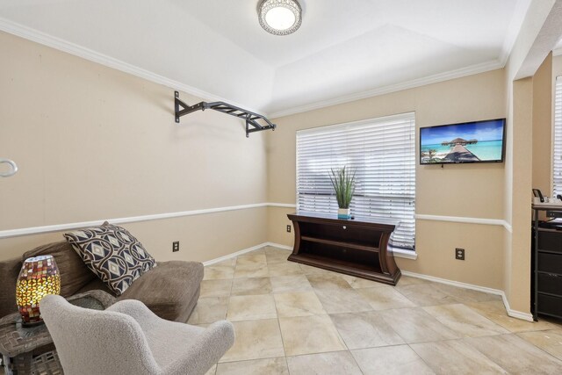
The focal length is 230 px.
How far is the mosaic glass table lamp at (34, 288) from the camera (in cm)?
102.3
